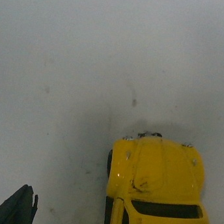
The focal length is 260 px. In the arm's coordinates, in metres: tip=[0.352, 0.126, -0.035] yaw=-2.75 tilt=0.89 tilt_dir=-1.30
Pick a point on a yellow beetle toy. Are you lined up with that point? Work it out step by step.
Yellow beetle toy: pixel (158, 217)
Going straight down, the gripper lands at: (126, 187)
Gap right in the picture ≈ 0.009 m
Gap up in the picture ≈ -0.011 m
Picture right, in the arm's axes = (cos(yaw), sin(yaw)) = (cos(-2.75), sin(-2.75)) = (-0.924, -0.382)
Picture up, in the arm's axes = (-sin(yaw), cos(yaw)) = (0.382, -0.924)
Move = gap right × picture right + gap up × picture up = 0.009 × (-0.924, -0.382) + (-0.011) × (0.382, -0.924) = (-0.013, 0.007) m
New position = tip + move = (0.352, 0.126) + (-0.013, 0.007) = (0.339, 0.133) m
Distance to move = √((-0.013)² + 0.007²) = 0.015 m
Lined up (within 0.02 m)? 0.015 < 0.02, so yes
